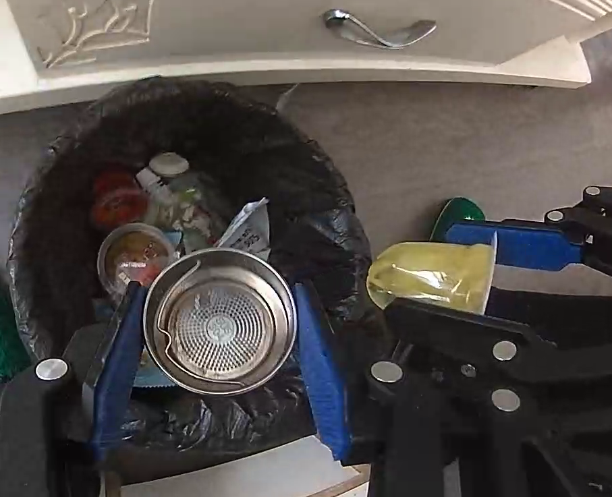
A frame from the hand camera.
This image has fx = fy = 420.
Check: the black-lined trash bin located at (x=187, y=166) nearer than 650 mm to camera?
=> yep
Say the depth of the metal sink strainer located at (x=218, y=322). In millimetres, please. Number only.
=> 117
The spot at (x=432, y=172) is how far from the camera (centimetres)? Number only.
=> 56.0
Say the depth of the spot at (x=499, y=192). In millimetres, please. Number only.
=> 635
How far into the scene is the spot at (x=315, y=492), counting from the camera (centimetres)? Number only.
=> 33.1
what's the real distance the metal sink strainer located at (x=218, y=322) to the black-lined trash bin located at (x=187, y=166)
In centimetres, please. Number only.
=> 28.6
